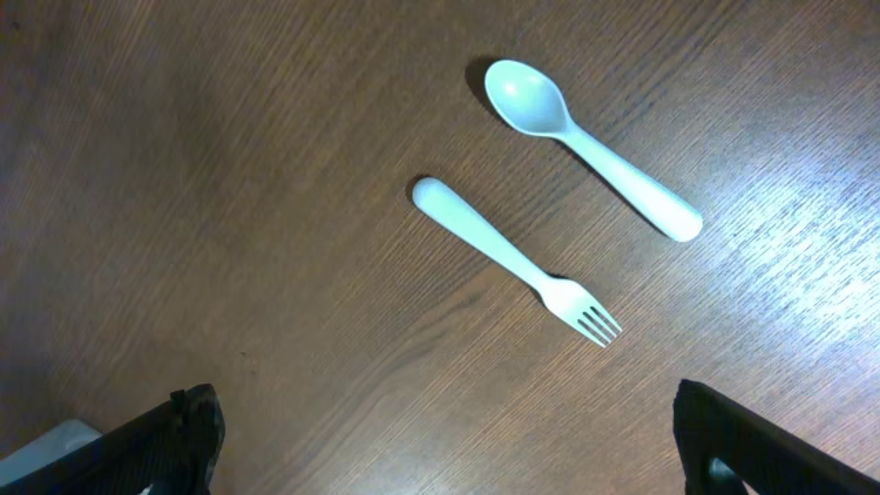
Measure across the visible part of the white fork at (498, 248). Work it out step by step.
Real size ≈ 16.7 cm
Edge pixels: (415, 186), (615, 335)
Apparent size = √((615 − 415)² + (335 − 186)²) = 249 px
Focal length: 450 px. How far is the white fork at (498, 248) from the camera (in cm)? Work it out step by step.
Depth = focal length × real size / apparent size = 450 × 16.7 / 249 = 30.2 cm
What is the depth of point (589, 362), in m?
0.310
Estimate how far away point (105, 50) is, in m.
0.286
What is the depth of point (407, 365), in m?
0.325
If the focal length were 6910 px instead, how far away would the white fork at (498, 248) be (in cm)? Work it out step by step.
Depth = focal length × real size / apparent size = 6910 × 16.7 / 249 = 463.4 cm
